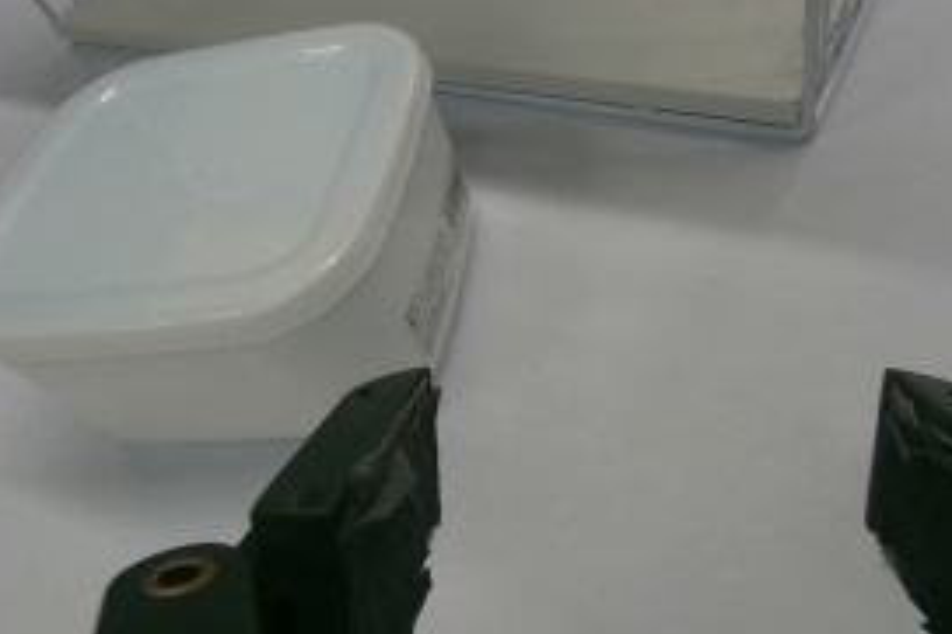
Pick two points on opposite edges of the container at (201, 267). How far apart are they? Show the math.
Actual size ≈ 11.8 cm
Edge pixels: (172, 59), (219, 438)
Apparent size = √((219 - 172)² + (438 - 59)²) = 382 px
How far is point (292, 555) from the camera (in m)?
0.068
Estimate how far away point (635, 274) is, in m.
0.234
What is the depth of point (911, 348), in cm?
20.1
